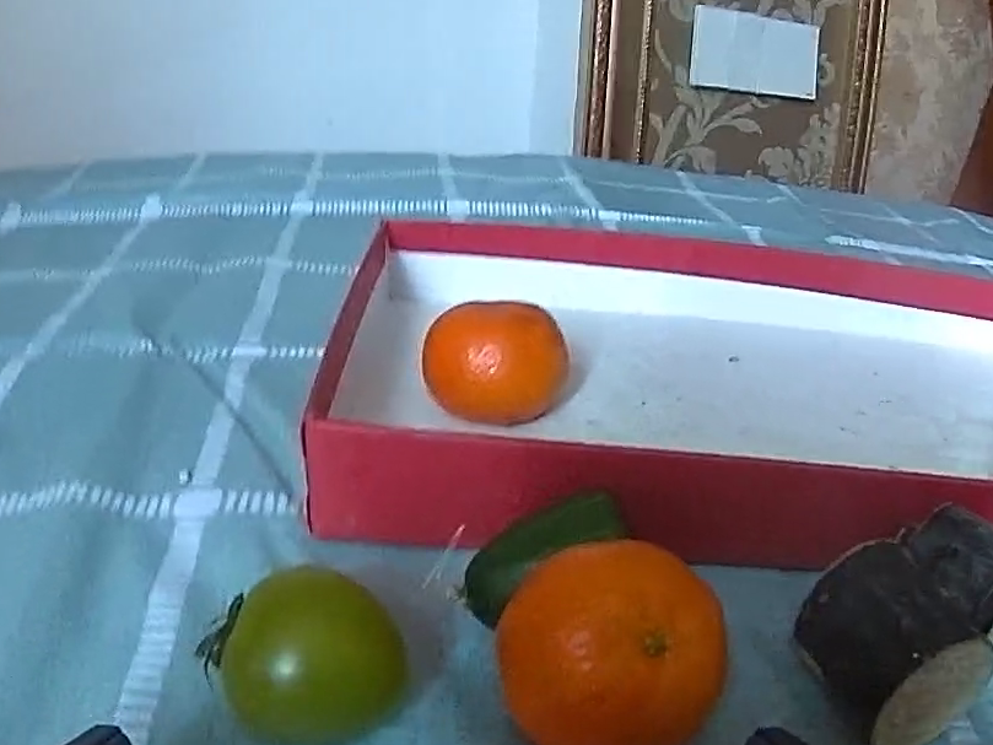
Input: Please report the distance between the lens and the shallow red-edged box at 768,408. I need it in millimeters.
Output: about 303 millimeters
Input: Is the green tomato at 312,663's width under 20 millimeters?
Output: no
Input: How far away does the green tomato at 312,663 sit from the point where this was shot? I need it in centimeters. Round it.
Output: about 16 centimeters
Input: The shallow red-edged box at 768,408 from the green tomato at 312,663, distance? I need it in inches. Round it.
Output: about 8 inches
